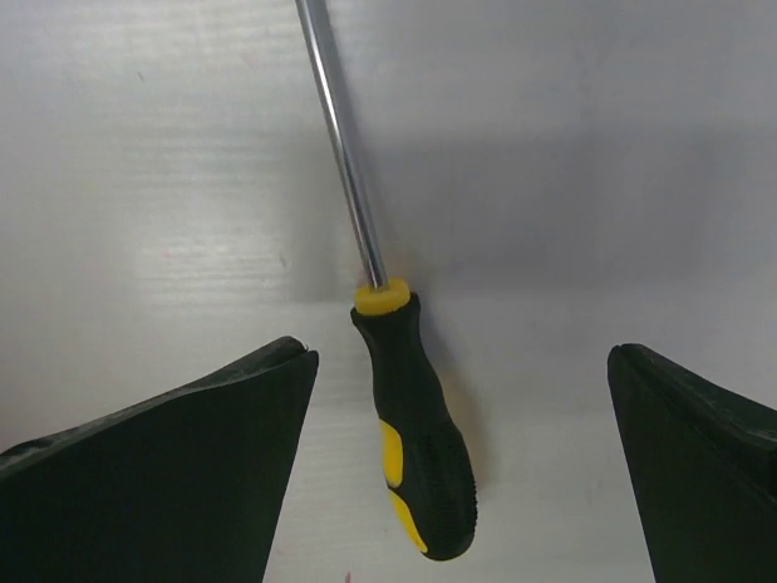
what's the side-to-side gap from the fingers to the screwdriver at (423,445)
Measure in metres. That's 0.012 m to the left.
At what distance from the camera does the screwdriver at (423,445) appear? Measure in metres. The depth is 0.172 m.
